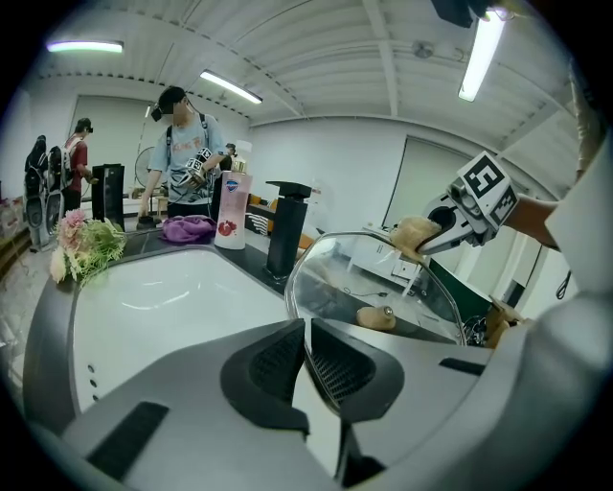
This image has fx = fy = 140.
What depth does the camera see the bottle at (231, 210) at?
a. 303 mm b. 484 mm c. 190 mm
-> a
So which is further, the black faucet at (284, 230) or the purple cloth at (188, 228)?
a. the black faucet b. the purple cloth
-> b
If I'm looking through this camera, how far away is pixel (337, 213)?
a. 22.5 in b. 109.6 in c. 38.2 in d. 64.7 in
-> b
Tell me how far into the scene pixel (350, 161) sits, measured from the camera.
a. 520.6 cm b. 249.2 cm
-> b
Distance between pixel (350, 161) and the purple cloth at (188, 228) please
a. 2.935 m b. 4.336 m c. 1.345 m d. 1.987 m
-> a
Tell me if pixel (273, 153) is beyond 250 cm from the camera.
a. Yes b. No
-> a
